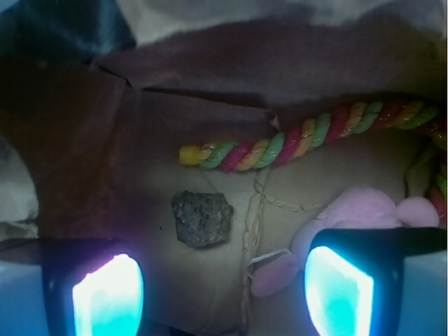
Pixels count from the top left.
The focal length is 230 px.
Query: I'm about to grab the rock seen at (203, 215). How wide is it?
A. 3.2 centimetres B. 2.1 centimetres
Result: A. 3.2 centimetres
